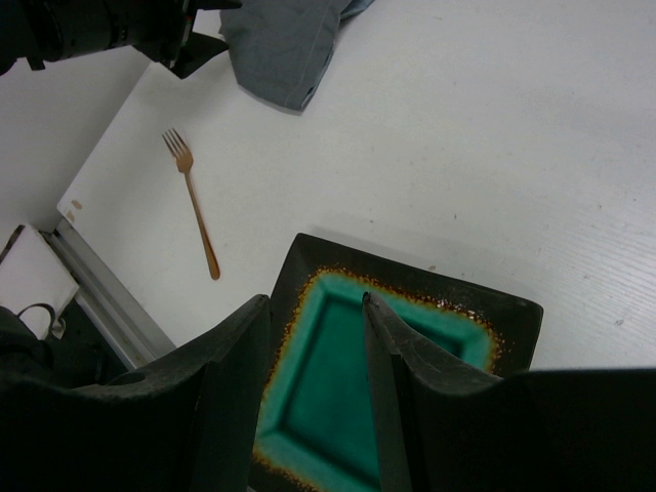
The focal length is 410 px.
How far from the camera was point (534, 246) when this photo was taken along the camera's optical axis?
0.297m

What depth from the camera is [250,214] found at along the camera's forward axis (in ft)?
1.400

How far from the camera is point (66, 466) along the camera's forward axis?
39 mm

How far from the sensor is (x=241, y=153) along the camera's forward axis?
459 millimetres

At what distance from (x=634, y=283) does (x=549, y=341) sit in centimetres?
6.6

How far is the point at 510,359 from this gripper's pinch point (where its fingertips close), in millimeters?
180

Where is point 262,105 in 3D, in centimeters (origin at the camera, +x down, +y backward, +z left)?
(-16.6, -46.6, 7.7)

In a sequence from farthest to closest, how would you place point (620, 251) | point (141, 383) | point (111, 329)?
point (111, 329) → point (620, 251) → point (141, 383)

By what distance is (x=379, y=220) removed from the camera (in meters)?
0.359

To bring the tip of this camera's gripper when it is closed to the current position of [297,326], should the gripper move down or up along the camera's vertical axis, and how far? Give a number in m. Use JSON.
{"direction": "down", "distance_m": 0.047}

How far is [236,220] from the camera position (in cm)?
43.3

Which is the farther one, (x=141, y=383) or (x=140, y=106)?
(x=140, y=106)

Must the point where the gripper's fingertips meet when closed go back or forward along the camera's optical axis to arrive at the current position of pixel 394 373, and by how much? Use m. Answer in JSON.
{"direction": "back", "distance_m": 0.072}

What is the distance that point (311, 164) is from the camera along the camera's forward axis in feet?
1.345

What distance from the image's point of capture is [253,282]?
0.400m

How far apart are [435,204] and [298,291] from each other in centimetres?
13.8

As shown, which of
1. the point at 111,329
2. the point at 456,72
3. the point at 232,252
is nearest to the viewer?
the point at 456,72

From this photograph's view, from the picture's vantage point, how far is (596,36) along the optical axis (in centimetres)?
32.0

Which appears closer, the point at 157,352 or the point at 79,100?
the point at 157,352

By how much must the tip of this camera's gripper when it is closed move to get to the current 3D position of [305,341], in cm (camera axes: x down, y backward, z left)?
(5.9, -19.4, 1.5)

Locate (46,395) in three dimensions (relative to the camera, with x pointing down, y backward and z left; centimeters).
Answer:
(1.3, -3.7, 2.6)

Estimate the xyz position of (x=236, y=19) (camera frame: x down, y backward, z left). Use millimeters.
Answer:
(-280, -491, 115)

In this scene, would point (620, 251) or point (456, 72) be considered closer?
point (620, 251)

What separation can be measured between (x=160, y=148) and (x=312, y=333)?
0.345 metres

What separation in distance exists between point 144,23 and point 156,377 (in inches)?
15.43

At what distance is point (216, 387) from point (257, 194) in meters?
0.368

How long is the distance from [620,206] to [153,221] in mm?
469
